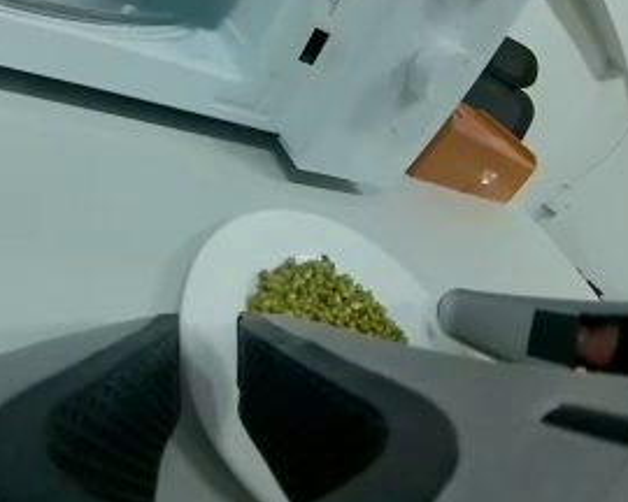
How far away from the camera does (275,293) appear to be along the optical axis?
0.154 m

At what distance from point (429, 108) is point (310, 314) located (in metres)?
0.156

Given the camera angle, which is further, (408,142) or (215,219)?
(408,142)

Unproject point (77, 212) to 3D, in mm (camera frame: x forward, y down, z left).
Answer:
(124, -12, 96)

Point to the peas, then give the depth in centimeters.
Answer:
(324, 298), 16.7 centimeters

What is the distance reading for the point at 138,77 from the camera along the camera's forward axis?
0.159 m

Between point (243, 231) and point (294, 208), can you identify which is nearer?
point (243, 231)

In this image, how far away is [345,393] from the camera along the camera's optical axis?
0.081 metres

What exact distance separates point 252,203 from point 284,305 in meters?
0.069

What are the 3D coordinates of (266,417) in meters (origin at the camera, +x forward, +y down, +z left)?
(0.110, 0.052, 0.013)

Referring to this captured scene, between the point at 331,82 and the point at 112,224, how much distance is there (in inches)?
5.75

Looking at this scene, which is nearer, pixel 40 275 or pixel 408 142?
pixel 40 275

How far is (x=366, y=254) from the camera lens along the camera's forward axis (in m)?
0.193

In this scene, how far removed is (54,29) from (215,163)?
121 millimetres

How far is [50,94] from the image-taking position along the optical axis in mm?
149

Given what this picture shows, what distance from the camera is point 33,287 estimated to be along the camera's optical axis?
0.321 ft

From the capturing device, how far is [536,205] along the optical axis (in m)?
2.519

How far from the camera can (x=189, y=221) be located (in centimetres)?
16.0
